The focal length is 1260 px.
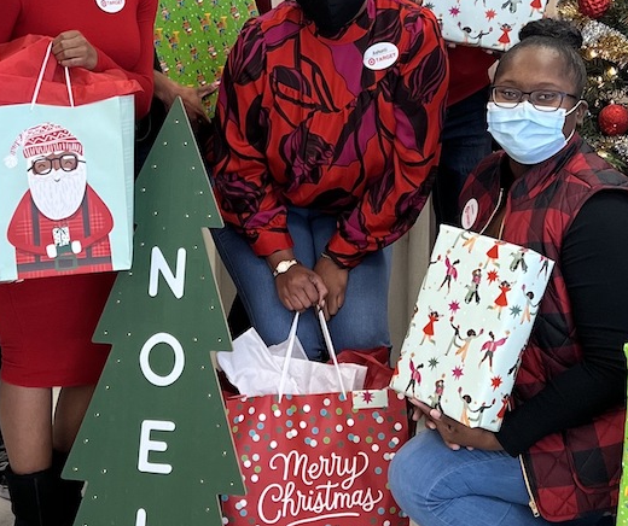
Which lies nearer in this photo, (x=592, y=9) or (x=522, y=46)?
(x=522, y=46)

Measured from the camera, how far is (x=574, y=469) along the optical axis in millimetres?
2332

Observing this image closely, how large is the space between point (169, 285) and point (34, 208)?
0.33 m

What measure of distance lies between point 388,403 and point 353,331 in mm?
235

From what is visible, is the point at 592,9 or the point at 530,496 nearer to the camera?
the point at 530,496

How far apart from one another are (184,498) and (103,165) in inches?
26.3

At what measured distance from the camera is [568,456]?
233cm

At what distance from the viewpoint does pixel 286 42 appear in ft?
8.66

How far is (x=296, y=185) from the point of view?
2.69 m

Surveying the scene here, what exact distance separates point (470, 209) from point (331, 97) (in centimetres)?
40

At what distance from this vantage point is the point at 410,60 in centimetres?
263

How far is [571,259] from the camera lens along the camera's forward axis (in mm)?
2271

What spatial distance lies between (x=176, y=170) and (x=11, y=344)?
513 millimetres

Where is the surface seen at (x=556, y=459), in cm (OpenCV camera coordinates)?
(43, 35, 234)

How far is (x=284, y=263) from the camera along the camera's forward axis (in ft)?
8.77

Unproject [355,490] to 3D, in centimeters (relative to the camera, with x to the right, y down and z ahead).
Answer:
(8, 46, 261)

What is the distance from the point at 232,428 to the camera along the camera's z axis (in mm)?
2545

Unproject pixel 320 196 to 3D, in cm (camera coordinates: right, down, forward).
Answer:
(1, -14, 270)

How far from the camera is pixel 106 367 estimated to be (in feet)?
8.15

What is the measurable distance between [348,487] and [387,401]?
0.64 ft

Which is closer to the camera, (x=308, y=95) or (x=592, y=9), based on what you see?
(x=308, y=95)
